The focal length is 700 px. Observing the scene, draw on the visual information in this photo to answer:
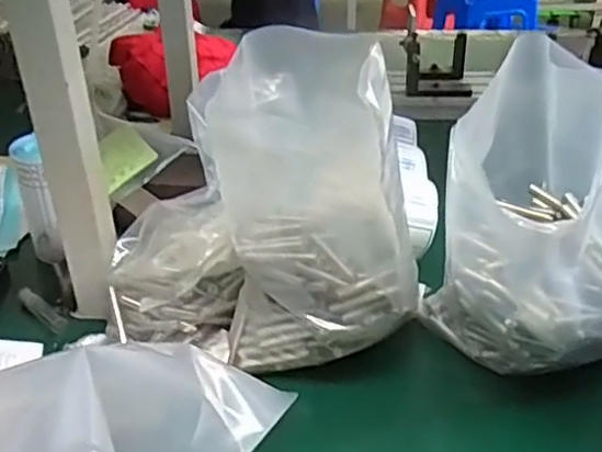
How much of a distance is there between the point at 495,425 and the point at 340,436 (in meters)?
0.113

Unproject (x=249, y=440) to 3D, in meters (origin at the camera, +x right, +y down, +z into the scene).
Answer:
(-0.027, 0.111, 0.361)

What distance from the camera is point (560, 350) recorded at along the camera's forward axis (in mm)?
427

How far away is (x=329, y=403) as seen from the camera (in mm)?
511

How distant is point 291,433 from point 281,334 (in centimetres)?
8.3

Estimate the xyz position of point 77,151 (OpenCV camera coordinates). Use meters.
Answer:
(-0.154, -0.051, 0.481)

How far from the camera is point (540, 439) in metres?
0.496

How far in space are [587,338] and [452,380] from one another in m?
0.124

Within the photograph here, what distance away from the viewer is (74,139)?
47.6cm

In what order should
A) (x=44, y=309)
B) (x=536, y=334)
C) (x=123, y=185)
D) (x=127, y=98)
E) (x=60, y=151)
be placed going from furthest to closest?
(x=127, y=98) > (x=123, y=185) > (x=44, y=309) > (x=60, y=151) > (x=536, y=334)

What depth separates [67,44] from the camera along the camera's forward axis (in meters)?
0.447

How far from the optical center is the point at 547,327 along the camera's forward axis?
41.0 centimetres

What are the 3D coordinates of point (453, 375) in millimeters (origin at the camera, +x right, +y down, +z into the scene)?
(114, 112, 519)

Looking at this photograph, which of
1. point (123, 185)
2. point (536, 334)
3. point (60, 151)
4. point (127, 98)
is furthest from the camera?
point (127, 98)

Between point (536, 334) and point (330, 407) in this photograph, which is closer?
point (536, 334)

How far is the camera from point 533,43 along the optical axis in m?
0.434

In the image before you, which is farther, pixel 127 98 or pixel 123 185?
pixel 127 98

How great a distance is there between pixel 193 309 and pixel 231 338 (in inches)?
1.57

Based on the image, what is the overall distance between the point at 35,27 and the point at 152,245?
16.9 cm

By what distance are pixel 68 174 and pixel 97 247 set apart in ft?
0.205

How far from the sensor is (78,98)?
0.468 metres

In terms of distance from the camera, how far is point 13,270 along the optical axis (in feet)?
2.030

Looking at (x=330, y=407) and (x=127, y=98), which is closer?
(x=330, y=407)
